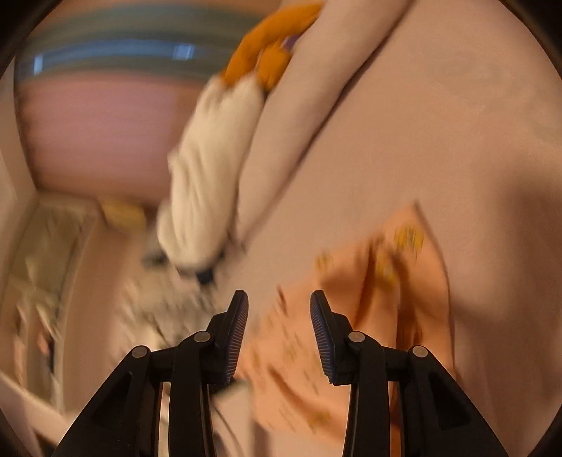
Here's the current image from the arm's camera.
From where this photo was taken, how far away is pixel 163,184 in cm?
128.5 centimetres
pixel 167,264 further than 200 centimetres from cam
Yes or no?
no
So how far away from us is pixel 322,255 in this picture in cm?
23.5 centimetres
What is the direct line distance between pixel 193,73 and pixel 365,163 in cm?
104.6 centimetres
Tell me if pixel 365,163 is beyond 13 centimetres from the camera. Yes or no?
yes
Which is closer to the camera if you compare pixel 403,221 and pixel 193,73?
pixel 403,221
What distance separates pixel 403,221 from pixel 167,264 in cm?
135.9 centimetres
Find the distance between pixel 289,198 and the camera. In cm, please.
36.4 centimetres
